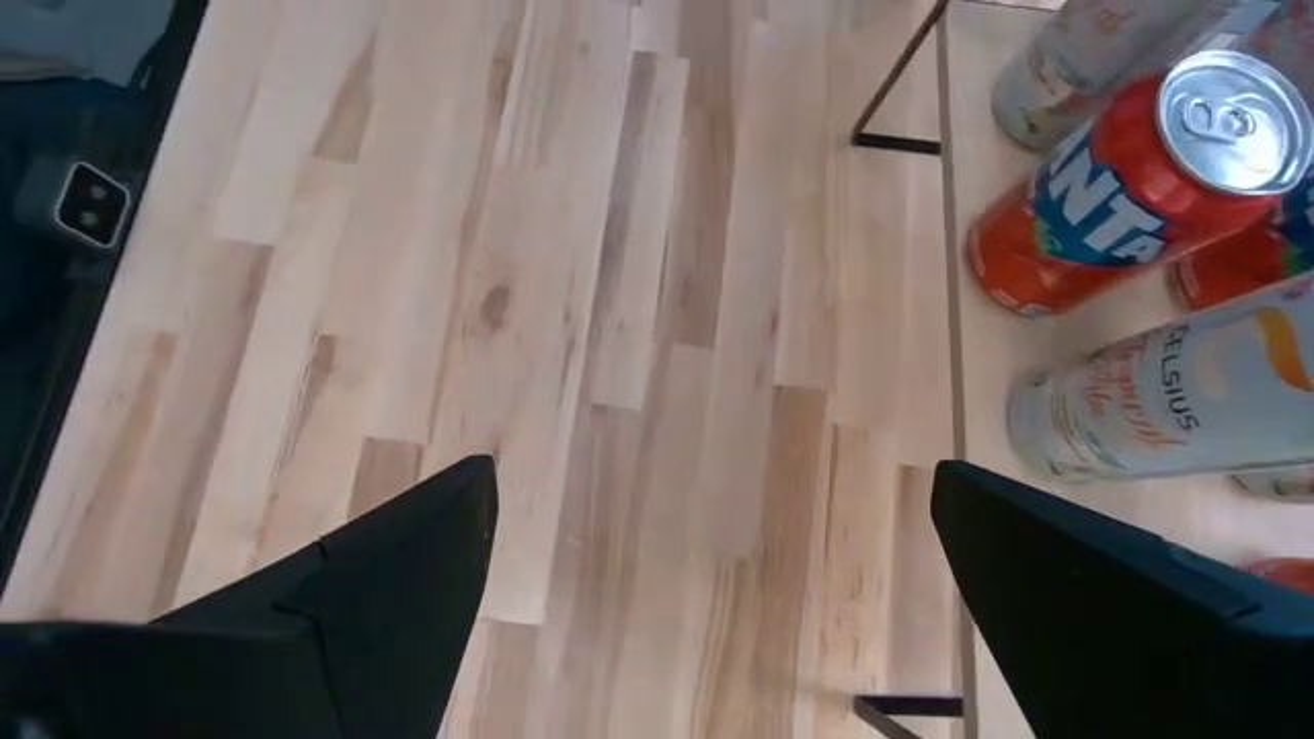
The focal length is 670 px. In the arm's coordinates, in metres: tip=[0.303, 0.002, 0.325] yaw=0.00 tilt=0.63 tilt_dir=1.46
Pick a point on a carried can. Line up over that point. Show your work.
Carried can: pixel (1183, 401)
Where the gripper would land: (642, 536)
Error right in the picture ≈ 0.168 m
Error up in the picture ≈ 0.038 m
Picture right, in the arm's axes = (cos(yaw), sin(yaw)) = (cos(0.00), sin(0.00)) = (1.000, 0.000)
Picture up, in the arm's axes = (-sin(yaw), cos(yaw)) = (0.000, 1.000)
Move = error right · picture right + error up · picture up = 0.168 · (1.000, 0.000) + 0.038 · (0.000, 1.000) = (0.168, 0.038) m
Goal = tip + move = (0.303, 0.002) + (0.168, 0.038) = (0.471, 0.040) m
Length of the move = √(0.168² + 0.038²) = 0.172 m
Lined up already (within 0.02 m)? 0.172 ≥ 0.02, so no
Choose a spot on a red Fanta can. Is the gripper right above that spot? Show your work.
Red Fanta can: pixel (1179, 167)
Where the gripper would land: (642, 536)
Error right in the picture ≈ 0.164 m
Error up in the picture ≈ 0.112 m
Picture right, in the arm's axes = (cos(yaw), sin(yaw)) = (cos(0.00), sin(0.00)) = (1.000, 0.000)
Picture up, in the arm's axes = (-sin(yaw), cos(yaw)) = (0.000, 1.000)
Move = error right · picture right + error up · picture up = 0.164 · (1.000, 0.000) + 0.112 · (0.000, 1.000) = (0.164, 0.112) m
Goal = tip + move = (0.303, 0.002) + (0.164, 0.112) = (0.467, 0.114) m
Length of the move = √(0.164² + 0.112²) = 0.199 m
Lined up (within 0.02 m)? 0.199 ≥ 0.02, so no
